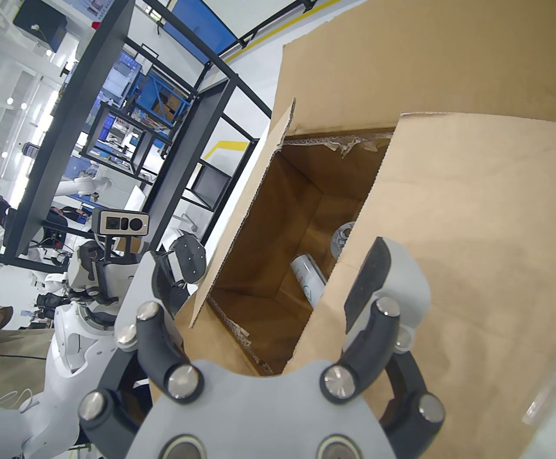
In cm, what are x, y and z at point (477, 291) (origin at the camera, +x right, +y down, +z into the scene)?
(11.1, 3.3, 11.1)

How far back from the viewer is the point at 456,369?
4.22 inches

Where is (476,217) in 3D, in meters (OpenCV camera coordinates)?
(0.119, -0.008, 0.118)

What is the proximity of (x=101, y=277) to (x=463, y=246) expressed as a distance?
30.9 centimetres

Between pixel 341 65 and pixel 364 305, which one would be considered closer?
pixel 364 305

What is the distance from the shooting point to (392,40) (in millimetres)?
164

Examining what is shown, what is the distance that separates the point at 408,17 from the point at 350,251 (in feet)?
0.656

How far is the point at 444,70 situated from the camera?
0.451ft

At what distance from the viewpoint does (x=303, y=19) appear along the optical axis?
78.77 inches

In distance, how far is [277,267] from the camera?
1.226 feet

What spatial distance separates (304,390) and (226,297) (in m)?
0.264

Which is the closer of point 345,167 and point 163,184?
point 345,167

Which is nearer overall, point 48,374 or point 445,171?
point 445,171

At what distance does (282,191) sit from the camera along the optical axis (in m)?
0.332

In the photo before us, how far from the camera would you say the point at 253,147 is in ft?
3.489

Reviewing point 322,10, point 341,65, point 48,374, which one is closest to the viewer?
point 341,65

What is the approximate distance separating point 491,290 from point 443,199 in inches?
2.28

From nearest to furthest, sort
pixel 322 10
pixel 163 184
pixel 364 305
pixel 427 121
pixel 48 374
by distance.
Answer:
pixel 364 305 < pixel 427 121 < pixel 48 374 < pixel 163 184 < pixel 322 10

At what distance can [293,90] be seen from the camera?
0.251m

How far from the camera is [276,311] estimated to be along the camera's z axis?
0.339 metres

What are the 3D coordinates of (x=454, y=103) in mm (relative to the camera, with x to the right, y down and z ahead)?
(123, -88, 134)

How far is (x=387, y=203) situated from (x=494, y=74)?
0.343 feet

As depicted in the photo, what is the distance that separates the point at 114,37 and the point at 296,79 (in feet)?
2.176
